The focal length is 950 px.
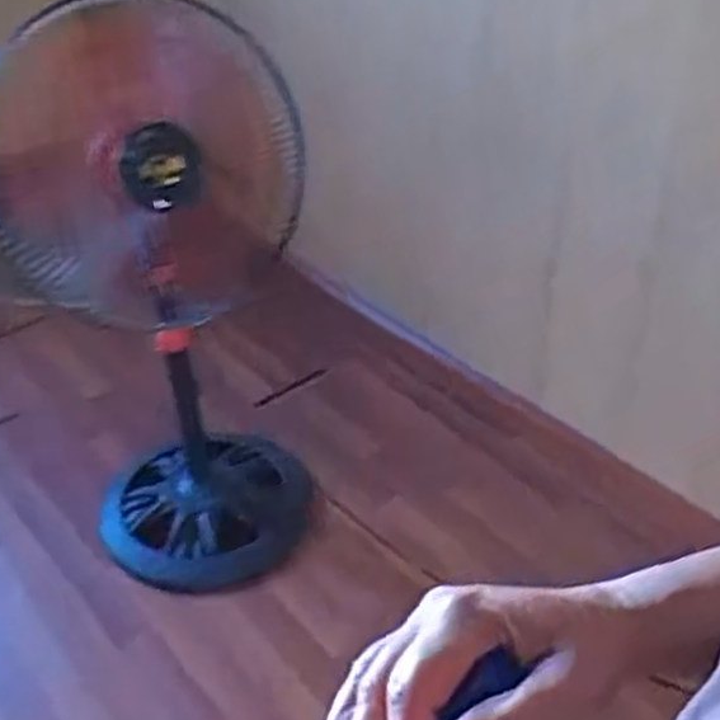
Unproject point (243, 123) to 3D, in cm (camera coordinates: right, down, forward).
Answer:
(-19.9, -40.3, 163.0)

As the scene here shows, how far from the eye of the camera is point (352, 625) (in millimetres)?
1607

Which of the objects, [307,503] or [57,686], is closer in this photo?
[57,686]

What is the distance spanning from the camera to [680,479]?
1.953 meters

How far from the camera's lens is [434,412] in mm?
1988

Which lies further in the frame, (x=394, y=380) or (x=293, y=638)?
(x=394, y=380)

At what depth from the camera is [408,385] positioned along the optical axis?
2088mm

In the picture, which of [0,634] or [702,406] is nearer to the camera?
[0,634]

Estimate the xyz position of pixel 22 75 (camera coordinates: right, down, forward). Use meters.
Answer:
(-0.433, -0.364, 1.229)

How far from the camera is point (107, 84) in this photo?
1.316m

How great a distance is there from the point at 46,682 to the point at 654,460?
48.08 inches

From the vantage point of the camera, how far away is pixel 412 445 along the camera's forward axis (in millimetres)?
1936

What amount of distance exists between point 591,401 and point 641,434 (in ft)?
0.446

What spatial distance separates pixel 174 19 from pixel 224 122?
326 millimetres

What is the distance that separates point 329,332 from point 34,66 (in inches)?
41.02

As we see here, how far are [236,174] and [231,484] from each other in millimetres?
578

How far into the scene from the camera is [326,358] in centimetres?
215.1

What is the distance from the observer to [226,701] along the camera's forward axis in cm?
154.5

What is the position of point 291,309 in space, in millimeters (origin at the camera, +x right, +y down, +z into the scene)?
(-151, -111, 2096)

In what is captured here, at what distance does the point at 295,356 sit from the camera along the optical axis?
6.982ft

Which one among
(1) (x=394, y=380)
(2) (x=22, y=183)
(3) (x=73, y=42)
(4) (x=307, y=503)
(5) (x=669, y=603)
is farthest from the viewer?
(1) (x=394, y=380)

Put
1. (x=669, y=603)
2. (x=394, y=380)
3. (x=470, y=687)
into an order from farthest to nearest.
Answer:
(x=394, y=380) > (x=669, y=603) > (x=470, y=687)

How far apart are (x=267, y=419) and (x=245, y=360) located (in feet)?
0.486
